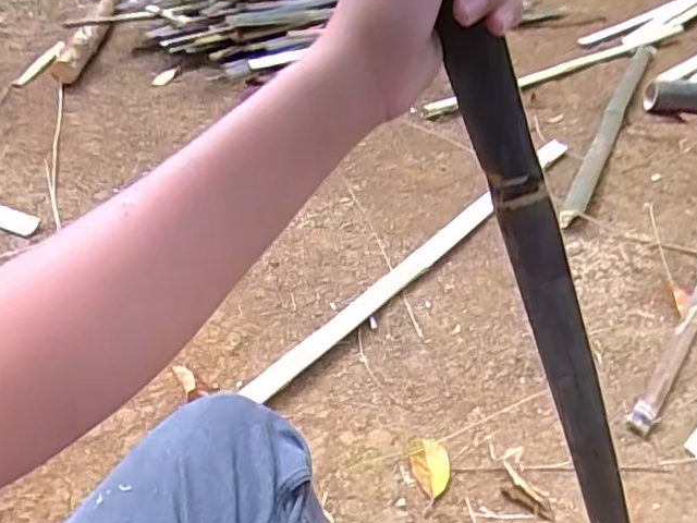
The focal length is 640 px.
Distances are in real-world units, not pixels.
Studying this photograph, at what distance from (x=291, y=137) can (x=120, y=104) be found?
4.282 feet

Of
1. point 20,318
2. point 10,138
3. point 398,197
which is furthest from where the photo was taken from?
point 10,138

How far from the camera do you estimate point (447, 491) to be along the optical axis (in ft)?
2.470

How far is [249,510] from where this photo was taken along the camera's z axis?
1.639 ft

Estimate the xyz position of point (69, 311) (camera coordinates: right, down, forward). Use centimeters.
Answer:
(-13.6, 2.4, 30.7)

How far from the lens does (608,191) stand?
122.7 cm

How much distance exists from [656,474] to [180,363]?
628 millimetres

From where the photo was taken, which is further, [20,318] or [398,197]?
[398,197]

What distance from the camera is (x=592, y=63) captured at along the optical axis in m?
1.724

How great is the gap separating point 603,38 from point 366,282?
1.226 m

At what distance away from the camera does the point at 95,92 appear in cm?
153.3

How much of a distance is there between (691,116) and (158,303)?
149.0 cm

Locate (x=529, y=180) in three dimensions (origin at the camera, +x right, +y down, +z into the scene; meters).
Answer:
(0.105, -0.046, 0.382)

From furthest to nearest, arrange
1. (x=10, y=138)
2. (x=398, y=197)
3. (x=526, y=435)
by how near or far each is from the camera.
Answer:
(x=10, y=138) → (x=398, y=197) → (x=526, y=435)

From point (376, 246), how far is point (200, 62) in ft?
2.617

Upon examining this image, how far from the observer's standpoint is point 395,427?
2.707 feet

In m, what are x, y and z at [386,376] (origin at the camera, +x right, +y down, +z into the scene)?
(0.052, 0.163, 0.901)

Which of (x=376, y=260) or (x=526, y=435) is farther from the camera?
(x=376, y=260)

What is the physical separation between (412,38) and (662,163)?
116.8 centimetres

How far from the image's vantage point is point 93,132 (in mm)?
1398

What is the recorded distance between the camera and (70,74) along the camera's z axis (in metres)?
1.602

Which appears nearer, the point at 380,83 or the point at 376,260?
the point at 380,83

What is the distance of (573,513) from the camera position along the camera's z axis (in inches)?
28.75
